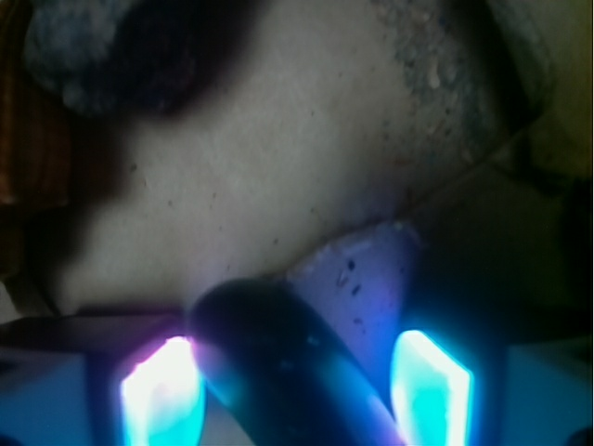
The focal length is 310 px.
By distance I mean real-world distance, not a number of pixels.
- distance pixel <469, 180> and pixel <200, 424>
- 7.3 cm
- distance pixel <522, 36> and pixel <432, 269>
- 4.5 cm
- distance pixel <450, 106> and pixel <401, 61>
- 1.2 cm
- From the camera, how far is pixel <401, 210>?
- 5.5 cm
